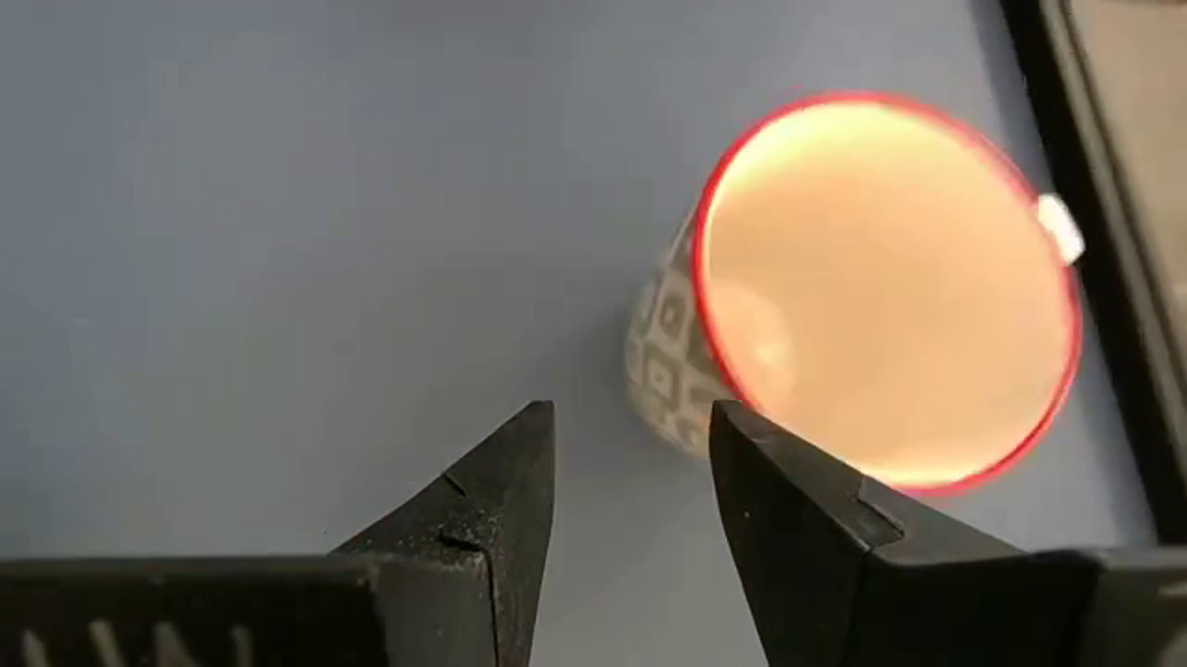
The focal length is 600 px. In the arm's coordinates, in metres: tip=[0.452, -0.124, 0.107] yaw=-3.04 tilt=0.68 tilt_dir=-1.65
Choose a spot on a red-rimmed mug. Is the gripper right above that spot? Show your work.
Red-rimmed mug: at (893, 223)
Going straight down, the gripper lands at: (582, 481)
Offset right in the image ≈ 0.060 m
Offset up in the image ≈ 0.052 m
Image right, in the arm's axes = (cos(yaw), sin(yaw)) = (cos(-3.04), sin(-3.04)) = (-0.995, -0.101)
Image up, in the arm's axes = (-sin(yaw), cos(yaw)) = (0.101, -0.995)
Move = offset right × image right + offset up × image up = 0.060 × (-0.995, -0.101) + 0.052 × (0.101, -0.995) = (-0.054, -0.058) m
Target = tip + move = (0.452, -0.124) + (-0.054, -0.058) = (0.398, -0.182) m
Distance to move = √((-0.054)² + (-0.058)²) = 0.079 m
Lined up (within 0.02 m)? 0.079 ≥ 0.02, so no
